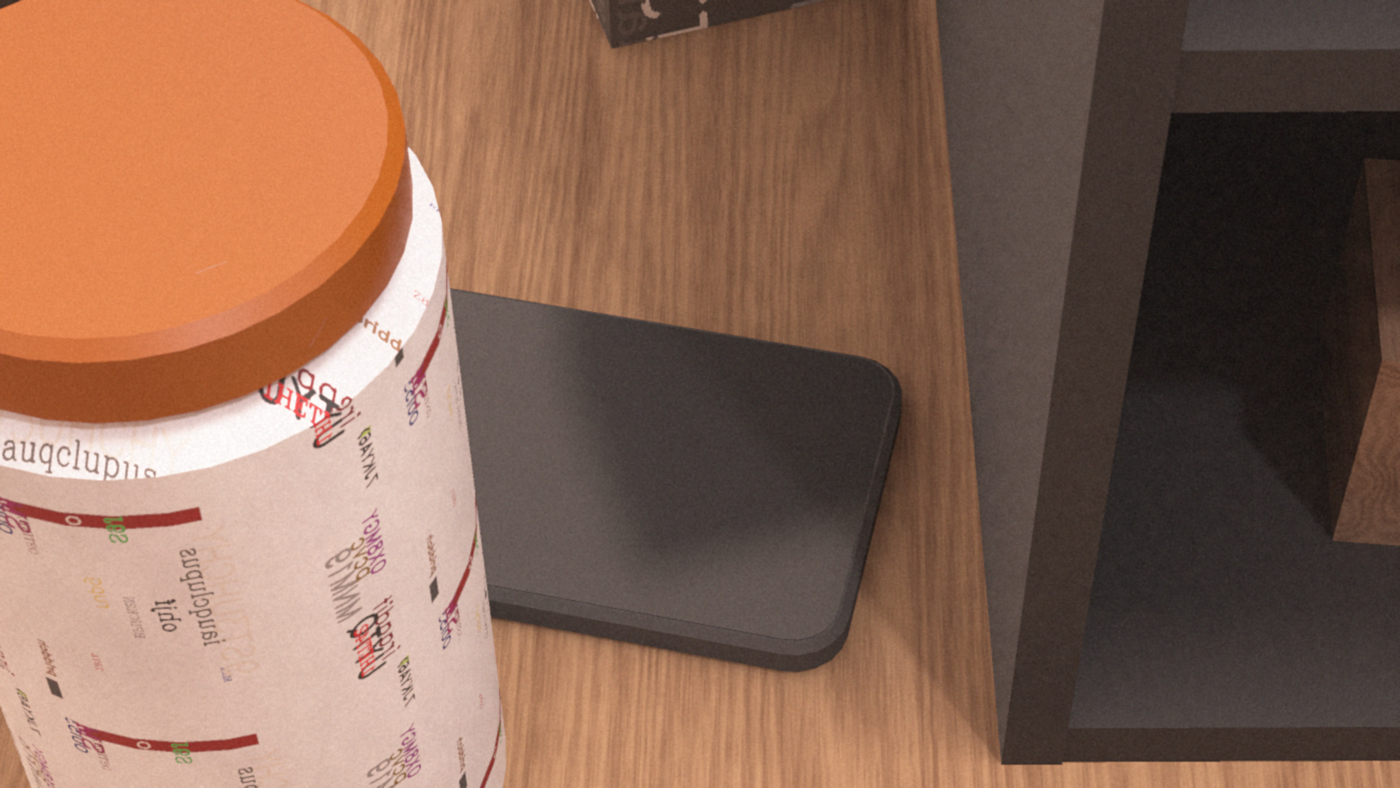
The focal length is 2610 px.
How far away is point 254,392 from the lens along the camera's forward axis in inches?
12.58

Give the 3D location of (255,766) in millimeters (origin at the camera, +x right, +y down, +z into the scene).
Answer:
(-63, 52, 367)

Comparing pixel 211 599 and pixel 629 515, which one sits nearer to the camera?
pixel 211 599

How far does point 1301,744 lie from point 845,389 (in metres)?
0.106

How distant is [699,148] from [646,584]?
11.9 centimetres

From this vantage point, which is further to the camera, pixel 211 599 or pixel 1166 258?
pixel 1166 258

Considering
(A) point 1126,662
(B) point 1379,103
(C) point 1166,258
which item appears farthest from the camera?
(C) point 1166,258

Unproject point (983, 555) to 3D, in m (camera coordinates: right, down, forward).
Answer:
(0.051, 0.029, 0.468)

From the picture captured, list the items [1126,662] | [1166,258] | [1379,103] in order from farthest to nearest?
[1166,258], [1126,662], [1379,103]

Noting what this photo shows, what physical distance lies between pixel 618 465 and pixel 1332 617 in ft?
0.421

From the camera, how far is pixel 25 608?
1.129 feet

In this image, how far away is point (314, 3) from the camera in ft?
1.873

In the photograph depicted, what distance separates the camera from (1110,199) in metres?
0.339

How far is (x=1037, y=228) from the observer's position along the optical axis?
1.256 feet

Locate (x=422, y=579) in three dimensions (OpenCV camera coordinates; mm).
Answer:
(-39, 26, 363)

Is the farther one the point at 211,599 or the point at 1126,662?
the point at 1126,662

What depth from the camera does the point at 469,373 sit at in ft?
1.601

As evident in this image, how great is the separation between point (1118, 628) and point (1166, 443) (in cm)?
4.3

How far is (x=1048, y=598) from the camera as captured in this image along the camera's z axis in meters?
0.404

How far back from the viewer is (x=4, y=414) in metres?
0.318

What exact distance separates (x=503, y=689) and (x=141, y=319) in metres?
0.159

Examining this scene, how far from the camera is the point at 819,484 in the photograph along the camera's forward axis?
1.540 ft

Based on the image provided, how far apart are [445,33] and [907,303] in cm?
12.5
